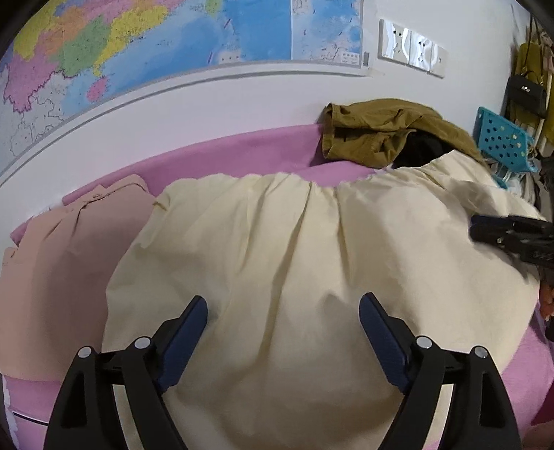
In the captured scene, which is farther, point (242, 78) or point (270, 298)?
point (242, 78)

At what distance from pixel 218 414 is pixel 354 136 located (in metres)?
0.369

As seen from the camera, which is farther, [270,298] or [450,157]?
[450,157]

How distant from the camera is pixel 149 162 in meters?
0.275

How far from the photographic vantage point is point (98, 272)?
0.447 feet

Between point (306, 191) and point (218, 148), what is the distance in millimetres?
175

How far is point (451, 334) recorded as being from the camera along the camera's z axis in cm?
9.7

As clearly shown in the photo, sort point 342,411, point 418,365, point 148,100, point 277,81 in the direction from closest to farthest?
1. point 418,365
2. point 342,411
3. point 148,100
4. point 277,81

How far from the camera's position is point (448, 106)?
0.413m

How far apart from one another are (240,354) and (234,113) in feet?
0.975

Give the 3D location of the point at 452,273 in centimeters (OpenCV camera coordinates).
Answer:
(13.4, 3.5, 13.0)

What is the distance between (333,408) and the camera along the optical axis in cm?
8.0

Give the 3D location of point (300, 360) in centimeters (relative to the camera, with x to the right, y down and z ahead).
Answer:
(1.2, 7.1, 10.2)

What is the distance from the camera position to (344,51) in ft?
0.874

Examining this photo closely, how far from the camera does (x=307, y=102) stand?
0.316 meters

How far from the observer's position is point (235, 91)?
0.267 meters

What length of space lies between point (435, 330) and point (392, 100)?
0.407 meters

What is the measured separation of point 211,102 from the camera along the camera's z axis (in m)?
0.265

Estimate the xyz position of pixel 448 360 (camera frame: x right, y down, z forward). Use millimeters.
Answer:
(68, 53, 57)

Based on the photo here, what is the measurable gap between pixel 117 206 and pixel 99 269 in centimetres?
8.8

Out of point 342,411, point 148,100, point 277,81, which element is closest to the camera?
point 342,411

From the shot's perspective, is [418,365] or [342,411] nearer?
[418,365]

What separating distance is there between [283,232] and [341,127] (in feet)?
0.816
